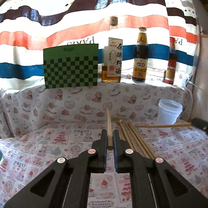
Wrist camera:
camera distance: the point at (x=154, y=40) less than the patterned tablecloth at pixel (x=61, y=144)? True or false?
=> false
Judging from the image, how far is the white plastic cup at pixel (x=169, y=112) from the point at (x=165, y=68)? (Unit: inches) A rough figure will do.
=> Somewhere around 7 in.
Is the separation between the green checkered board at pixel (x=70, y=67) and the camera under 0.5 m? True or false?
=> true
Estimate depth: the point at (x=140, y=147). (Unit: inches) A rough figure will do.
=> It's roughly 10 in from the lens.
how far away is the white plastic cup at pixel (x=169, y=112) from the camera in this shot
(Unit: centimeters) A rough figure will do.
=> Its depth is about 27 cm.
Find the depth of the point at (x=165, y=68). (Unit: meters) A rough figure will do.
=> About 0.32 m from the camera.
